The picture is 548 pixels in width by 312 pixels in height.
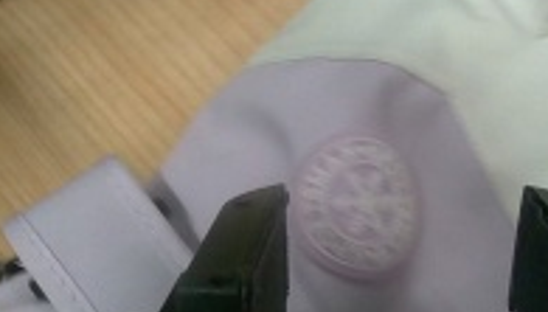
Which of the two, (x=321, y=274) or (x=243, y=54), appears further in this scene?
(x=243, y=54)

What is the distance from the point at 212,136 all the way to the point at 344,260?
43 millimetres

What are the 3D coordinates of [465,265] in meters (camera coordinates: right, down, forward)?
(0.041, 0.024, 0.127)

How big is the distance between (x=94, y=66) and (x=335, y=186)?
14.0cm

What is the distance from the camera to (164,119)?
0.22m

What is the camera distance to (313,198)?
0.417 feet

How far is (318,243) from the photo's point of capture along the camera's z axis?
125mm

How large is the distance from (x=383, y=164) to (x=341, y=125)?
13mm

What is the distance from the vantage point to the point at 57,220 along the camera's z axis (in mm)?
125

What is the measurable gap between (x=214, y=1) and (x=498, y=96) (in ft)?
0.46

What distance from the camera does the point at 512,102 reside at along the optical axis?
13.6 centimetres

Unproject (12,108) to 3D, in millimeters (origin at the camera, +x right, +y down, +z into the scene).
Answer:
(-92, -16, 232)

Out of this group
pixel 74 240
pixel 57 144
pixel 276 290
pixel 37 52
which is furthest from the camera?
pixel 37 52

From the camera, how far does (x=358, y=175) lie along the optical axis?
0.13 meters

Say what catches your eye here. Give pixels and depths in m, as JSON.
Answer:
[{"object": "glove", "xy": [422, 156], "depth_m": 0.133}]

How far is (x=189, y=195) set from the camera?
0.14 m

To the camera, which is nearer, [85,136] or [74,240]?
[74,240]

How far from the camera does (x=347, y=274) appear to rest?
0.12 metres
